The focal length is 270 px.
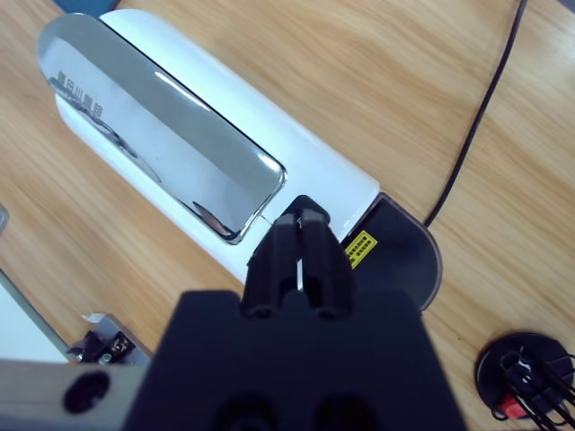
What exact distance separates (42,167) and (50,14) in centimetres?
24.8

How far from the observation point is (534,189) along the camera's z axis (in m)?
0.30

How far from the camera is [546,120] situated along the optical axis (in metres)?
0.29

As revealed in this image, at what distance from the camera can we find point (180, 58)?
147 mm

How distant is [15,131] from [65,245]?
0.22 metres

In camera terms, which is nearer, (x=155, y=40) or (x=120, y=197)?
(x=155, y=40)

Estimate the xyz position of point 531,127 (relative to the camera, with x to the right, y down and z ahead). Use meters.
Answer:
(0.266, -0.113, 0.295)

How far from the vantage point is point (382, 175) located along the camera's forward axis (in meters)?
0.33

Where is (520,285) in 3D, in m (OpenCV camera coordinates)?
(0.263, 0.068, 0.308)

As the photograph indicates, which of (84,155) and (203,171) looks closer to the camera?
(203,171)

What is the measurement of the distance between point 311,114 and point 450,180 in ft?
0.61

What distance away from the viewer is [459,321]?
1.062ft

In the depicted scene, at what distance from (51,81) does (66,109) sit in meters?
0.02

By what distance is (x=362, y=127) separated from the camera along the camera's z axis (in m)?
0.33

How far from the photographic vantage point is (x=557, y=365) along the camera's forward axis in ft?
0.96

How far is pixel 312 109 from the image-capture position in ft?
1.11

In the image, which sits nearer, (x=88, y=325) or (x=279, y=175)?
(x=279, y=175)

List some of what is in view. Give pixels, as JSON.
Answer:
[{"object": "black cable", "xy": [477, 117]}]
